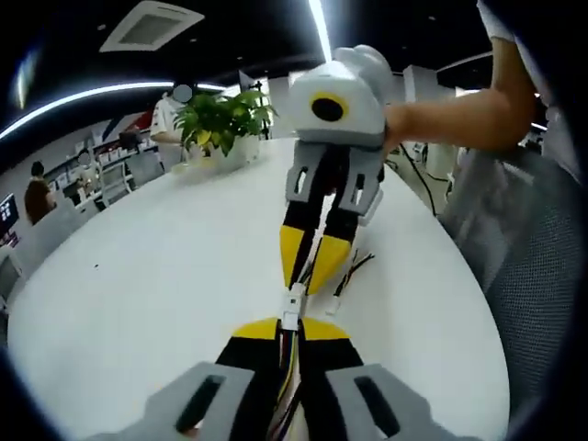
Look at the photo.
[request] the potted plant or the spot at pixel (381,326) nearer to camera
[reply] The spot at pixel (381,326).
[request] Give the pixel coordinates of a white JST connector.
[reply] (294,307)
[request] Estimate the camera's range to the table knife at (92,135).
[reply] Table knife not found.
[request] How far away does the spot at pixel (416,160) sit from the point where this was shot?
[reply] 136.7 inches.
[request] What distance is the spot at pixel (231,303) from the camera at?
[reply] 6.7 inches.
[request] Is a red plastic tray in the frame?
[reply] No.
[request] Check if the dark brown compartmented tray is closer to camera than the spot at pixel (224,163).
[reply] Not in view.
